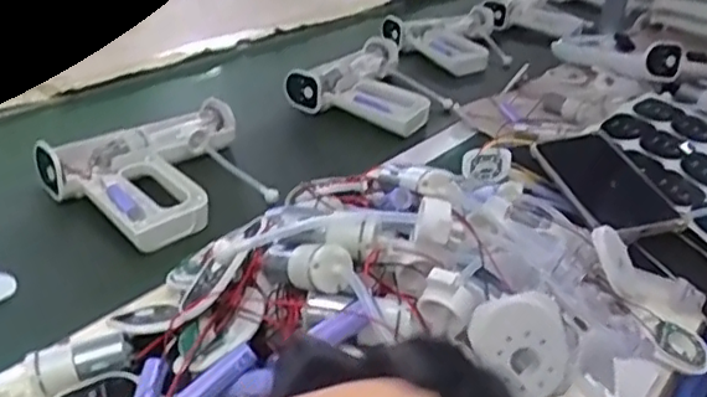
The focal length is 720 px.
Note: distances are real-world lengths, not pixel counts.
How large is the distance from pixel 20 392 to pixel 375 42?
0.765 meters

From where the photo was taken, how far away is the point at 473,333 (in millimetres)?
383

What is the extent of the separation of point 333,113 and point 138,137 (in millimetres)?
276

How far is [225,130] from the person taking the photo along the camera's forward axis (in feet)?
2.632

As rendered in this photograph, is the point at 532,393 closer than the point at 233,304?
Yes

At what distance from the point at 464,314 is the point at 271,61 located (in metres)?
0.860

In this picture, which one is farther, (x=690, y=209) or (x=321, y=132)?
(x=321, y=132)

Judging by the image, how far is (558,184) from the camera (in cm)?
68.9

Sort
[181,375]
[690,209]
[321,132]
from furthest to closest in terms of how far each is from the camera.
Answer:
1. [321,132]
2. [690,209]
3. [181,375]

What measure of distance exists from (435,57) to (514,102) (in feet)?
0.732

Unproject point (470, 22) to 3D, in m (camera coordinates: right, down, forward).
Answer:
(0.203, -0.304, 1.250)

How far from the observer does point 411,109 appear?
907mm

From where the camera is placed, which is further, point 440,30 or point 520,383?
point 440,30

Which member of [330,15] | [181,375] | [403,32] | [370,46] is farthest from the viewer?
[330,15]

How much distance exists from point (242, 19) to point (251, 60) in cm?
56.9

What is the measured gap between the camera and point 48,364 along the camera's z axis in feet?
1.436

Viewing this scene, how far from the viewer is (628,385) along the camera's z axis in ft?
1.705

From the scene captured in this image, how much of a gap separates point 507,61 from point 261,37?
0.402m

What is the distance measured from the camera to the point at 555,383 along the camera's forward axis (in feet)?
1.257

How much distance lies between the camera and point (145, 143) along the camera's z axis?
0.744m

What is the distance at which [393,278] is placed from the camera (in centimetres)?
42.9

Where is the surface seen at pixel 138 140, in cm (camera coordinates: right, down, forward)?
(-22.1, -5.9, 74.2)

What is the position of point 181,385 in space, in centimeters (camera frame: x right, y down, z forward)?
(-10.2, 11.1, 42.9)
